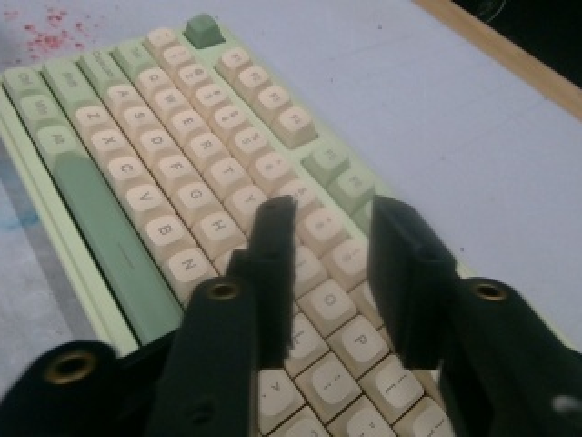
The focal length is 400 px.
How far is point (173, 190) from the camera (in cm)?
17.6
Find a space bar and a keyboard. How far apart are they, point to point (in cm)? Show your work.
Space bar: pixel (150, 306), depth ≈ 14.3 cm
Keyboard: pixel (159, 132), depth ≈ 19.0 cm
Gap in the image plane ≈ 7.5 cm
Depth gap = 19.0 − 14.3 = 4.7 cm
Distance = √(gap in the image plane² + depth gap²) = √(7.5² + 4.7²) = 8.9 cm
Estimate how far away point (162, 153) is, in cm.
18.4
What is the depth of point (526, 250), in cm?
23.2
